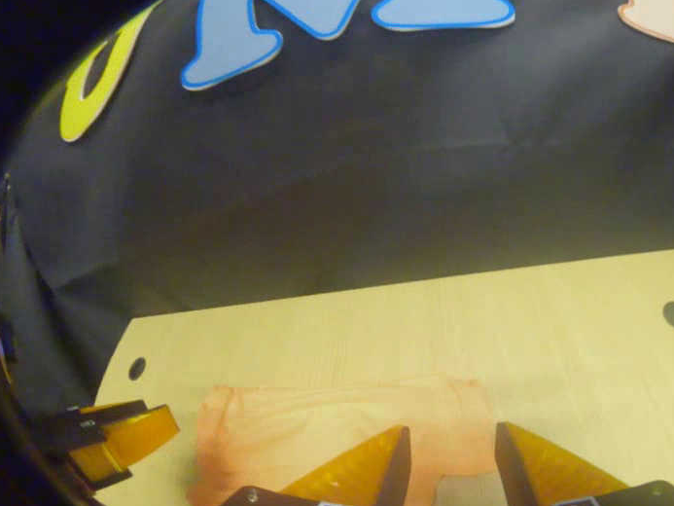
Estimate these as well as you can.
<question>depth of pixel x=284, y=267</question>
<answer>Approximately 46.0 cm</answer>
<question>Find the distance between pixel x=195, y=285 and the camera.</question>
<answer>Approximately 50.9 cm</answer>
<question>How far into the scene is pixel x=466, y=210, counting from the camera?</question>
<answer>Approximately 36.0 cm</answer>
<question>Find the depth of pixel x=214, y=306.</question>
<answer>Approximately 53.1 cm</answer>
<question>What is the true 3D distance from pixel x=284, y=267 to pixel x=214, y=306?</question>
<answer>Approximately 18.2 cm</answer>
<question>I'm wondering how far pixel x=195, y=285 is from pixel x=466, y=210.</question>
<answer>Approximately 45.2 cm</answer>
